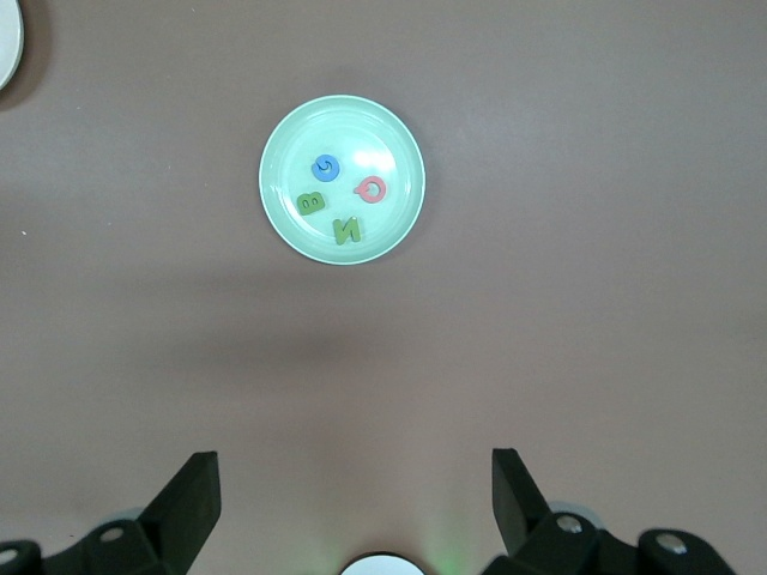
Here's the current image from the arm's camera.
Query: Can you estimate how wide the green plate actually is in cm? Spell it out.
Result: Twenty centimetres.
